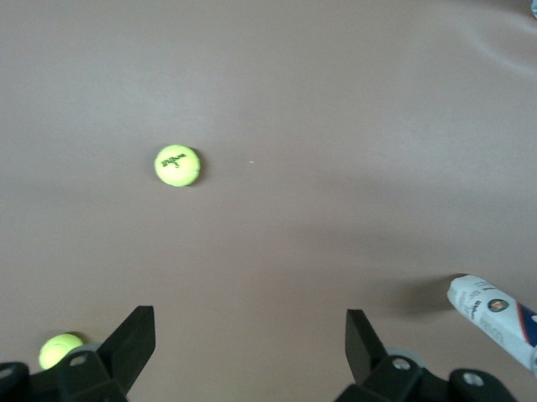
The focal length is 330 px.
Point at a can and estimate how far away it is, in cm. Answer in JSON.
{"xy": [496, 318], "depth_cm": 49.3}
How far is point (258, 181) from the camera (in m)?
0.586
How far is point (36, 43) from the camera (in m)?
0.538
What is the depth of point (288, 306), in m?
0.630
